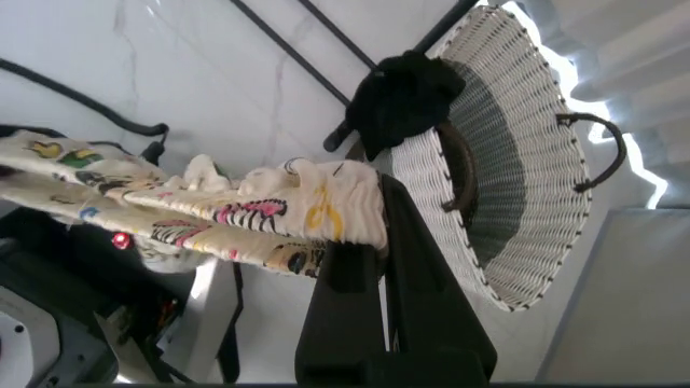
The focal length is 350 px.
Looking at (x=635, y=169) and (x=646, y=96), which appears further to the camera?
(x=635, y=169)

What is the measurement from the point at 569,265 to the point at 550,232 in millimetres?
670

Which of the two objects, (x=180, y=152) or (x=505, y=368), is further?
(x=505, y=368)

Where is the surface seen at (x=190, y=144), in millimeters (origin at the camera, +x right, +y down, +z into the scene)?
(-377, -121, 857)

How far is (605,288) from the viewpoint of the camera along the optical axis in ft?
3.608

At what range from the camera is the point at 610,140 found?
1.176 m

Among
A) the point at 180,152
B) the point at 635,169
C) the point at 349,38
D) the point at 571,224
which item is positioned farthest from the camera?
the point at 635,169

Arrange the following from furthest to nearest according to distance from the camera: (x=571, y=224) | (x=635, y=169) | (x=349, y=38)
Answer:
(x=635, y=169)
(x=349, y=38)
(x=571, y=224)

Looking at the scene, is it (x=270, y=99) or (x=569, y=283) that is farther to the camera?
(x=569, y=283)

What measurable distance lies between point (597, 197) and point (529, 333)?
55.0 cm

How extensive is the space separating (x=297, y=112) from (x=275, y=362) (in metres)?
0.649

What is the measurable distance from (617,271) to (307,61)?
116.4 cm

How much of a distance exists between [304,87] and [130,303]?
66.1 centimetres

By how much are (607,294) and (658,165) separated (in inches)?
18.73

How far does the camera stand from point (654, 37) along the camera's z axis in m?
0.898

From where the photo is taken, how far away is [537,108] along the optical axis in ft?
2.227

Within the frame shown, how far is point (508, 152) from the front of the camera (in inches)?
30.73

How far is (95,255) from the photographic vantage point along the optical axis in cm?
56.1

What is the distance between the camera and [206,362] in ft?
1.998

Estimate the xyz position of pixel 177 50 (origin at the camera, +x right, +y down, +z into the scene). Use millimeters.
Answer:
(-419, -364, 874)

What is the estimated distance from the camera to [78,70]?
80.2cm

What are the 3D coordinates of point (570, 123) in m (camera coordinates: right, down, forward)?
(0.412, -0.128, 0.626)

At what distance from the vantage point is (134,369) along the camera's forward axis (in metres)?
0.357
